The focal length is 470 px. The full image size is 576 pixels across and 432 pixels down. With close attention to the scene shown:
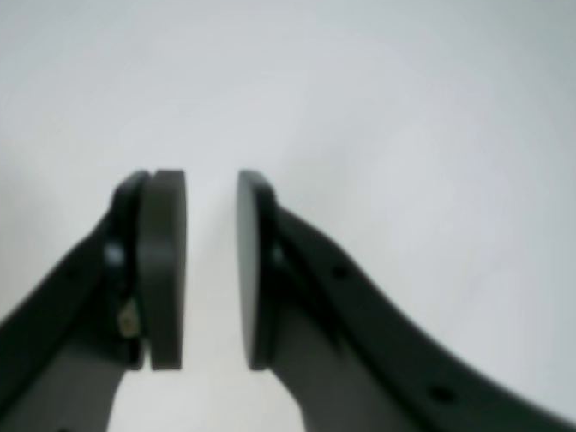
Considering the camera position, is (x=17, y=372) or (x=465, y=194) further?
(x=465, y=194)

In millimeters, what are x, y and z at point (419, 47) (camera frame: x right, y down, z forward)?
(91, -119, 358)

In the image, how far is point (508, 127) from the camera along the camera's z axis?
1.146 ft

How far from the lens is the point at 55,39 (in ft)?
0.929

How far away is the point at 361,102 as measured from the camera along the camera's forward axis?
326 millimetres

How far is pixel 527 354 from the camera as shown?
0.286 metres

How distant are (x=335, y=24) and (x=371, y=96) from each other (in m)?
0.062

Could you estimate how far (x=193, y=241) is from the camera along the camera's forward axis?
25.8 centimetres

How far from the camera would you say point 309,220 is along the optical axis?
0.282 m

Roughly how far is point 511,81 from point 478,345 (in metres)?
0.195

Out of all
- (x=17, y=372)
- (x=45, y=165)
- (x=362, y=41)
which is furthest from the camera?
(x=362, y=41)

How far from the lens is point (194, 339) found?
0.238m

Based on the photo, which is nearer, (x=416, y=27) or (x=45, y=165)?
(x=45, y=165)

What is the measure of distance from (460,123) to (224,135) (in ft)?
0.529

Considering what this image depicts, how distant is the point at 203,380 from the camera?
0.231 metres

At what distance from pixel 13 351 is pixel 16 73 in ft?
0.878

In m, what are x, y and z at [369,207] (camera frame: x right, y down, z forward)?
(0.047, -0.005, 0.296)

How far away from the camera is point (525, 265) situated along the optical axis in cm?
30.9

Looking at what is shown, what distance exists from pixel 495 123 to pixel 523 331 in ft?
0.458

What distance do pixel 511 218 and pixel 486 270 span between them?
0.138 feet

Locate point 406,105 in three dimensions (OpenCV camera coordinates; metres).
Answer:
(0.077, -0.074, 0.335)

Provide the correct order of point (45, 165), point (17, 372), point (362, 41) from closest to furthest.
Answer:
point (17, 372) → point (45, 165) → point (362, 41)
